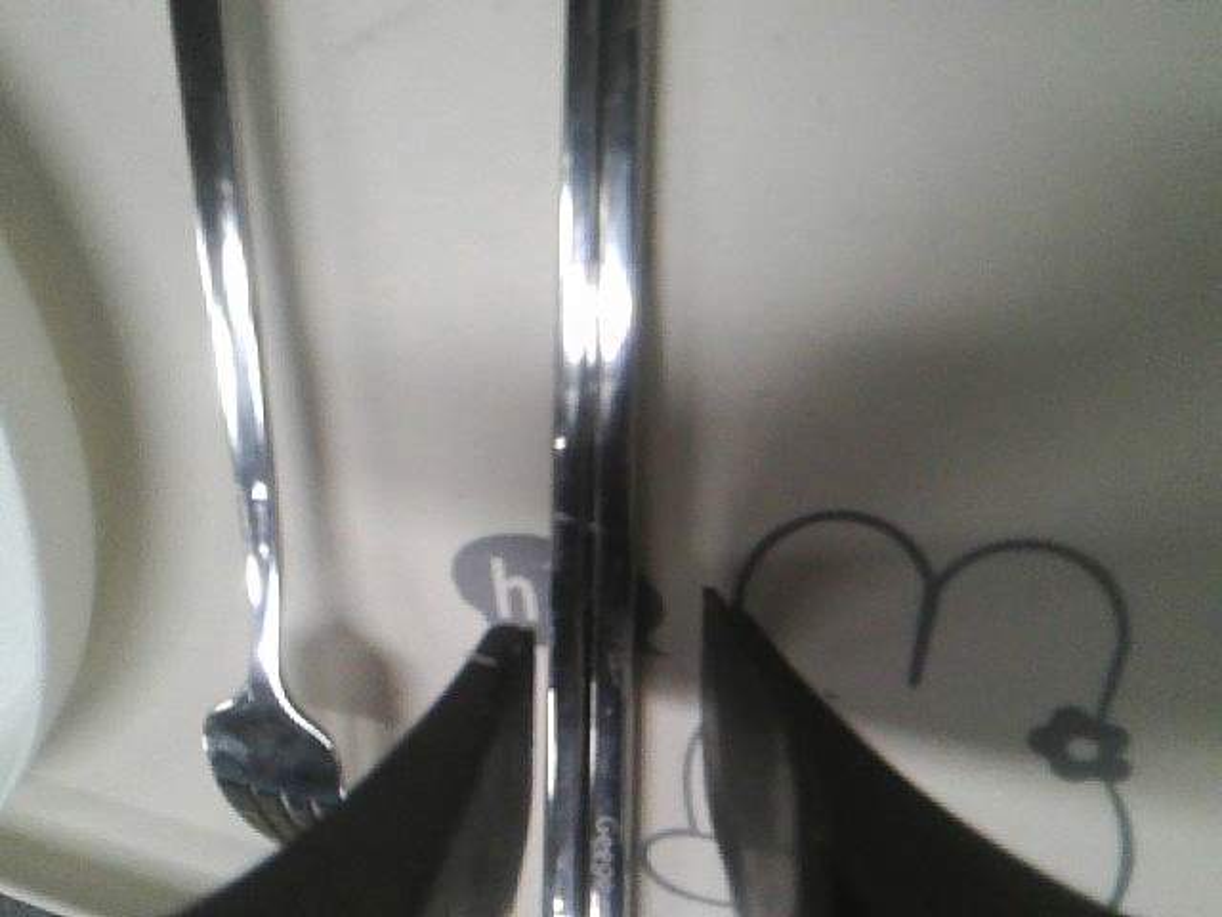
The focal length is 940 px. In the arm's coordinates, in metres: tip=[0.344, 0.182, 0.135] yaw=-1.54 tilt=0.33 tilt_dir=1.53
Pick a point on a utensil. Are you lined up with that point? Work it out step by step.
Utensil: pixel (592, 744)
Going straight down, the gripper lands at: (668, 621)
Offset right in the image ≈ -0.011 m
Offset up in the image ≈ -0.022 m
Image right, in the arm's axes = (cos(yaw), sin(yaw)) = (cos(-1.54), sin(-1.54)) = (0.031, -1.000)
Image up, in the arm's axes = (-sin(yaw), cos(yaw)) = (1.000, 0.031)
Move = offset right * image right + offset up * image up = -0.011 * (0.031, -1.000) + (-0.022) * (1.000, 0.031) = (-0.022, 0.010) m
New position = tip + move = (0.344, 0.182) + (-0.022, 0.010) = (0.322, 0.192) m
Distance to move = sqrt((-0.022)^2 + 0.010^2) = 0.024 m
Lined up (within 0.02 m)? 0.024 >= 0.02, so no
